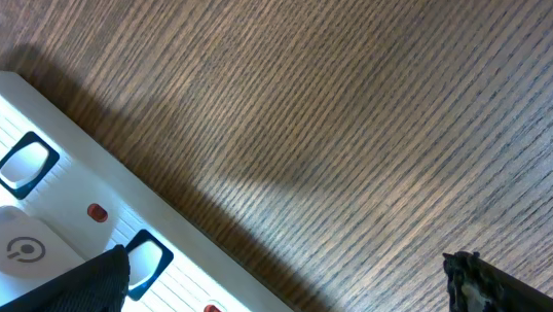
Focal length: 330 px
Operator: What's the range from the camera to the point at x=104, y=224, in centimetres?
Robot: approximately 12.1 cm
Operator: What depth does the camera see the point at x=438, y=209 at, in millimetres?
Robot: approximately 117 mm
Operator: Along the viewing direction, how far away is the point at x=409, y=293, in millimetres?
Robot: approximately 125 mm
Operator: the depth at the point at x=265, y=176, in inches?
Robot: approximately 5.1 in
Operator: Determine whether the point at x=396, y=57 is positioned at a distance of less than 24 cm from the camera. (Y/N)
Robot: Y
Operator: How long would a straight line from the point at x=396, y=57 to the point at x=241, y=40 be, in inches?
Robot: approximately 2.2 in
